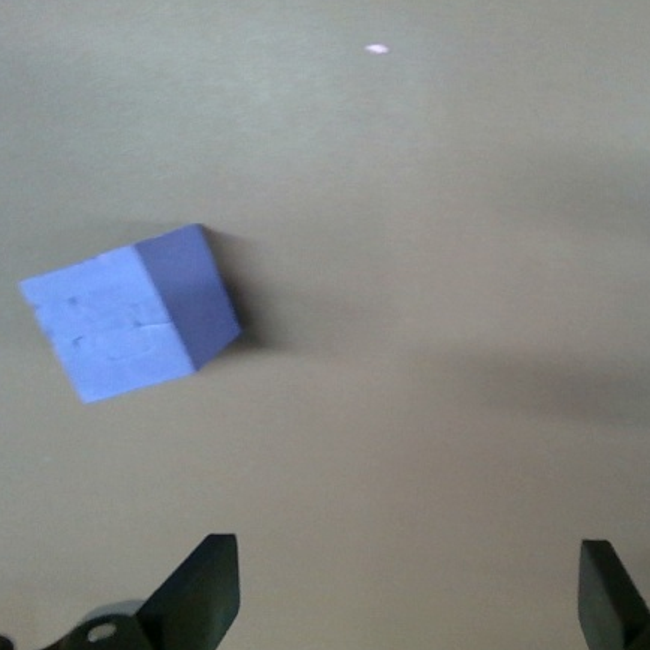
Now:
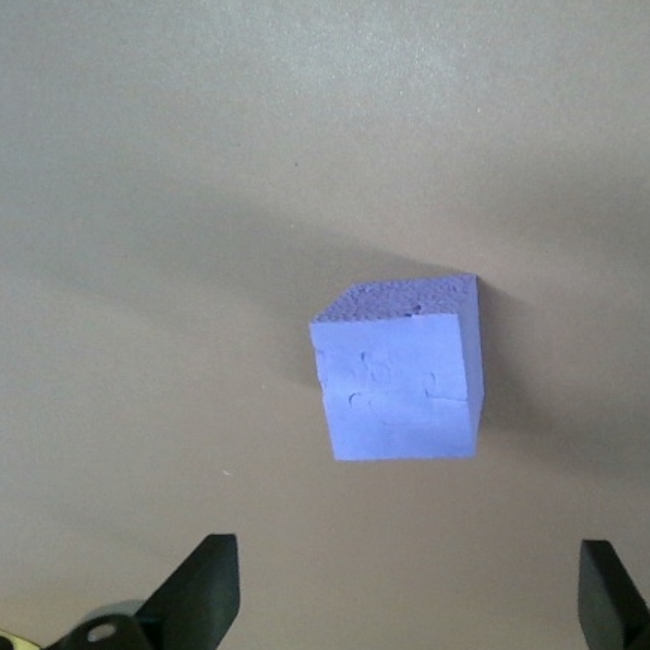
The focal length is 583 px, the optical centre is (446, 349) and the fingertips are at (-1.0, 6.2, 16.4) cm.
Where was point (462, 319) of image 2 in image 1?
[148, 251]
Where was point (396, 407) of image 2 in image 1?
[116, 342]
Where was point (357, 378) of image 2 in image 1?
[74, 323]
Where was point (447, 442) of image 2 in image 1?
[169, 364]
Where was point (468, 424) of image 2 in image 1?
[180, 343]
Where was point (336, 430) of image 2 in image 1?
[74, 375]
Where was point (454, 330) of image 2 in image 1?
[135, 259]
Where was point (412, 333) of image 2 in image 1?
[103, 271]
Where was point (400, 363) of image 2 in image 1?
[104, 300]
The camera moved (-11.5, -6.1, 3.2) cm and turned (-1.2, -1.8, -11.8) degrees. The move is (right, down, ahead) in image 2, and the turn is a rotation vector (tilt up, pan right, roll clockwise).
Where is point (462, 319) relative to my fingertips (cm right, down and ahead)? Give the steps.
Same point in image 1: (148, 251)
Lens distortion: small
With the camera's turn undone = (148, 251) rotated by (1.2, 1.8, 11.8) degrees = (196, 183)
Disparity in x = 196 - 462 = -266 px
Pixels from centre = 196 - 446 = -250 px
Depth = (focal length * move right - pixels from centre * move ahead) / disparity = (583 * (-11.5) - (-250) * 3.2) / (-266) = (-6704.5 - (-800)) / (-266) = -5904.5 / (-266) = 22.2 cm
Right of the camera = (x - centre x) * depth / focal length = (462 - 446) * 22.2 / 583 = 0.6 cm
Down from the camera = (y - centre y) * depth / focal length = (319 - 349) * 22.2 / 583 = -1.1 cm
From the fingertips = (right, down, depth) - fingertips = (0.6, -1.1, 22.2) - (-1.0, 6.2, 16.4) = (1.6, -7.3, 5.8) cm
Would the fingertips close on that exact spot? no
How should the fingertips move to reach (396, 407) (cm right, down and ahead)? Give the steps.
Same point in image 1: (116, 342)
Lens distortion: small
With the camera's turn undone = (116, 342) rotated by (1.2, 1.8, 11.8) degrees = (149, 266)
Disparity in x = 149 - 396 = -247 px
Pixels from centre = 149 - 446 = -297 px
Depth = (focal length * move right - pixels from centre * move ahead) / disparity = (583 * (-11.5) - (-297) * 3.2) / (-247) = (-6704.5 - (-950.4)) / (-247) = -5754.1 / (-247) = 23.3 cm
Right of the camera = (x - centre x) * depth / focal length = (396 - 446) * 23.3 / 583 = -2.0 cm
Down from the camera = (y - centre y) * depth / focal length = (407 - 349) * 23.3 / 583 = 2.3 cm
From the fingertips = (right, down, depth) - fingertips = (-2.0, 2.3, 23.3) - (-1.0, 6.2, 16.4) = (-1.0, -3.9, 6.9) cm
Would the fingertips close on that exact spot? no
